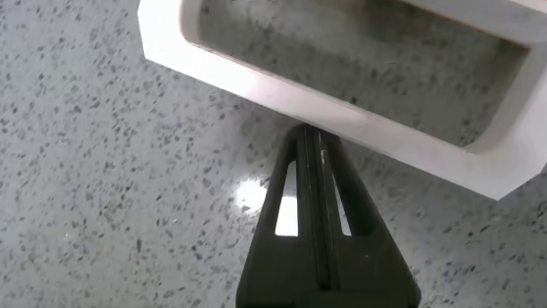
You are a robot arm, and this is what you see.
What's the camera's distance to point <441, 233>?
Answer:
14.8 cm
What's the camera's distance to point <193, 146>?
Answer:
16.1 cm
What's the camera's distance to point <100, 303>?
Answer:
19.1 cm
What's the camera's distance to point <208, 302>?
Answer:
17.7 cm
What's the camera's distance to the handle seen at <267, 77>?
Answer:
12.0 cm
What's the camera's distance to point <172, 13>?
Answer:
13.0 cm
